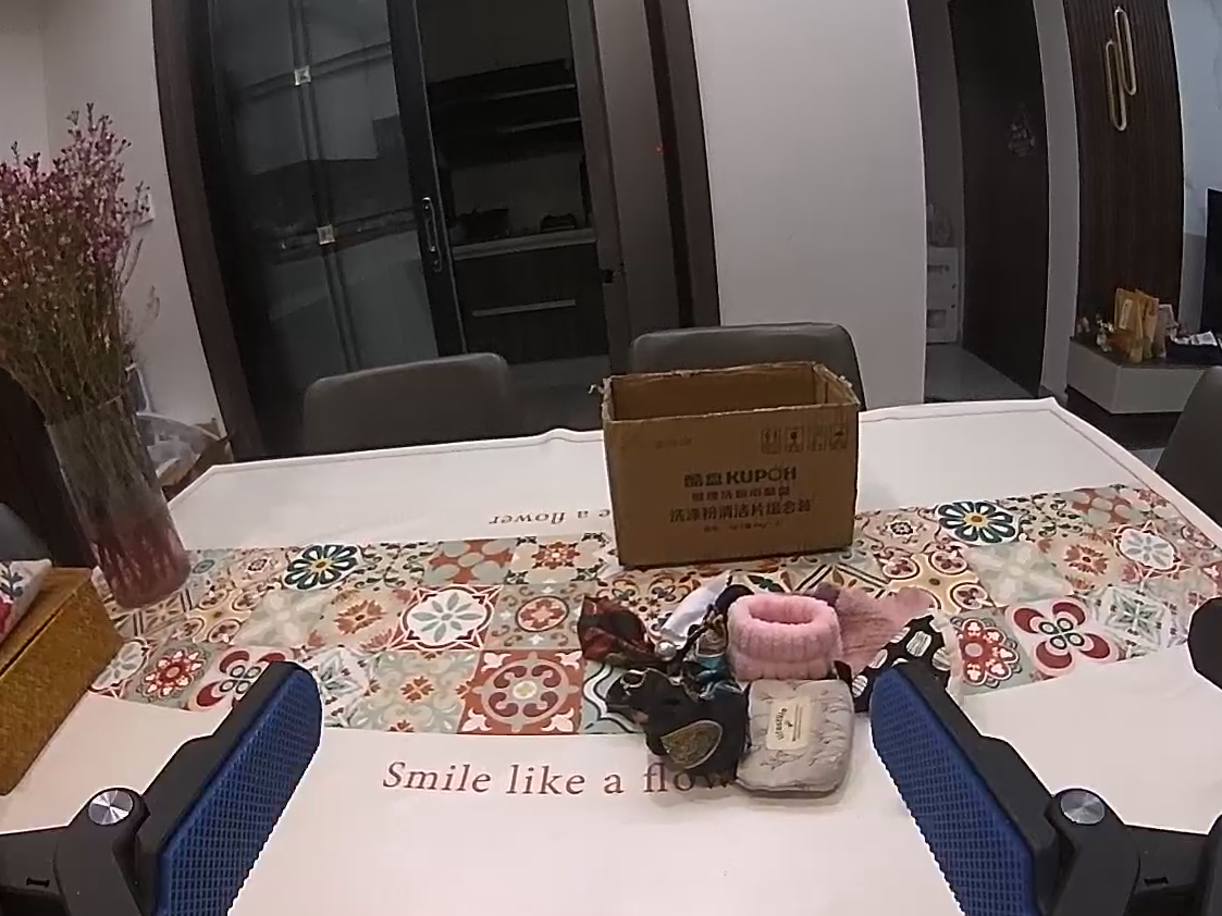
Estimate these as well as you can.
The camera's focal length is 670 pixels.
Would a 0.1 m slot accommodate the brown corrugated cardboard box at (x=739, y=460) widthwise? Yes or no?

No.

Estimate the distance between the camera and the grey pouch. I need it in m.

0.417 m.

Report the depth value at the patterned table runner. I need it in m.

0.582 m.

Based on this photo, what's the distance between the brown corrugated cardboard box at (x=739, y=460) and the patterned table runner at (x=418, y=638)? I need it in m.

0.331 m.

